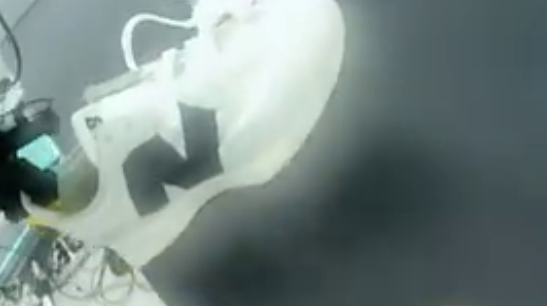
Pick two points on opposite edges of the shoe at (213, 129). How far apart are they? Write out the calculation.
Physical size: about 13.1 cm
Edges: (125, 76), (280, 169)
Size in the image = sqrt((280 - 125)^2 + (169 - 76)^2) = 181 px
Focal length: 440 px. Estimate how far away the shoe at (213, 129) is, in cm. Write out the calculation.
Depth = focal length * physical size / size in the image = 440 * 13.1 / 181 = 31.8 cm
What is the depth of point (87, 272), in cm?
168.9
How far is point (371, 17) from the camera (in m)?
0.51
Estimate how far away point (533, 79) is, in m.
0.36
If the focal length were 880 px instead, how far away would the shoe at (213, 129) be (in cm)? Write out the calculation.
Depth = focal length * physical size / size in the image = 880 * 13.1 / 181 = 63.7 cm
